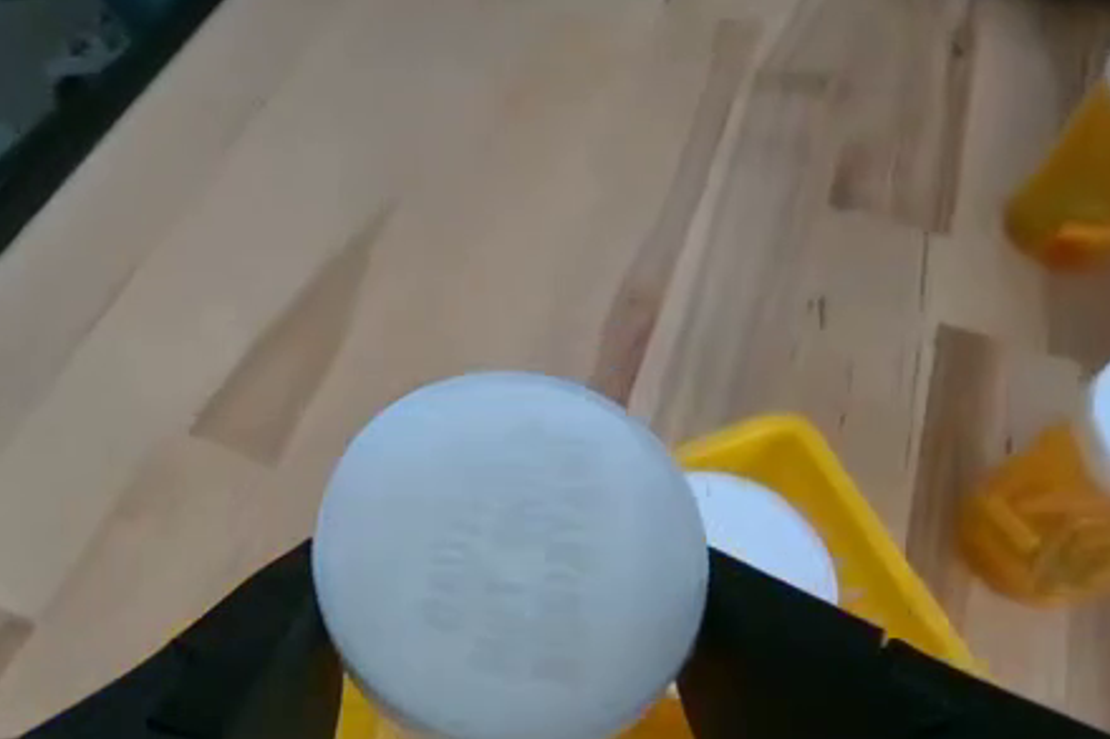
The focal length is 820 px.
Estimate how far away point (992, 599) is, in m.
0.226
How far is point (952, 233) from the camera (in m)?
0.292
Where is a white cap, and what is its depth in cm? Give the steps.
Pixel: (510, 561)
Opposite edges: (341, 650), (682, 480)
Span in pixels = √((682 - 341)² + (650 - 480)²) = 381 px
Real span ≈ 4.3 cm
Depth = focal length × real span / span in pixels = 820 × 4.3 / 381 = 9.3 cm
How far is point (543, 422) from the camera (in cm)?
9.8
